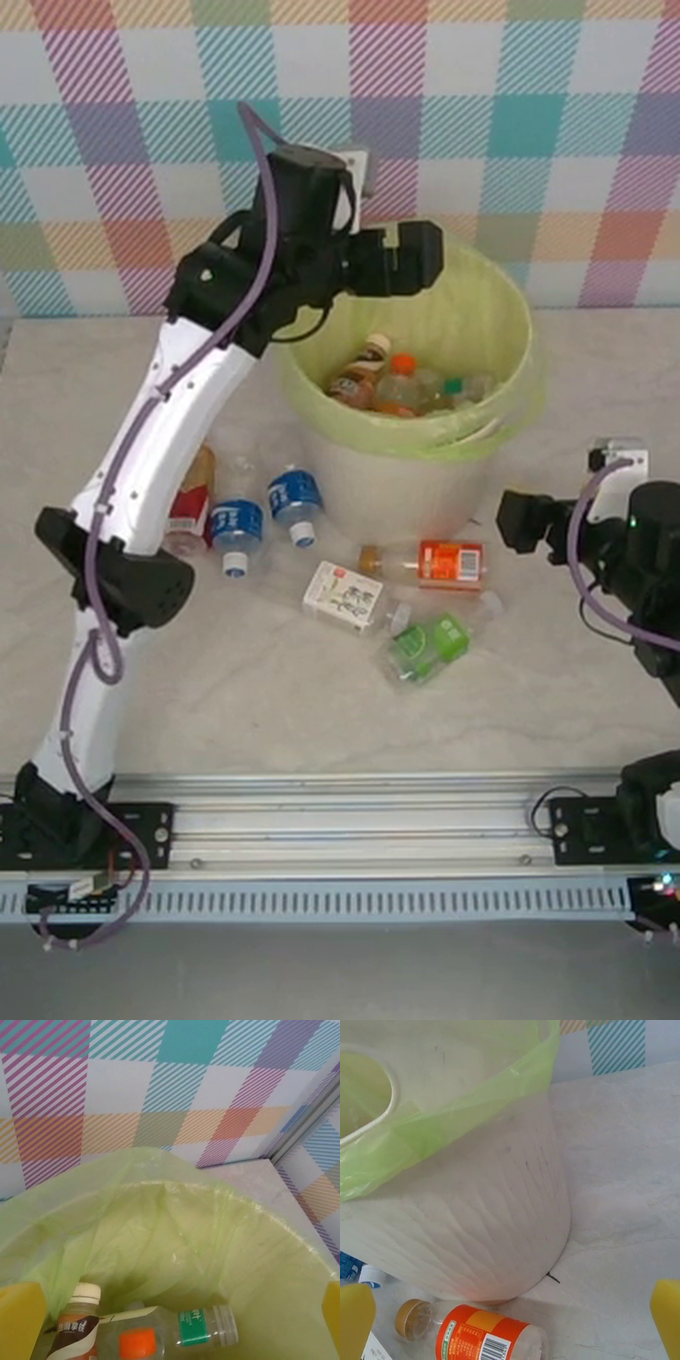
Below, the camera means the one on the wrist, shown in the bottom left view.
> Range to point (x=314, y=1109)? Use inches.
approximately 24.2 inches
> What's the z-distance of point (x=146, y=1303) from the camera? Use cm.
approximately 34.5 centimetres
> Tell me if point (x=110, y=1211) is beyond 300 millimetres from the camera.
no
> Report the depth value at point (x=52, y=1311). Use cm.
approximately 25.4 centimetres
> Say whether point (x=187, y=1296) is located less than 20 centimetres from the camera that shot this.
no
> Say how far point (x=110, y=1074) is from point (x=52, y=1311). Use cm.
approximately 27.8 centimetres
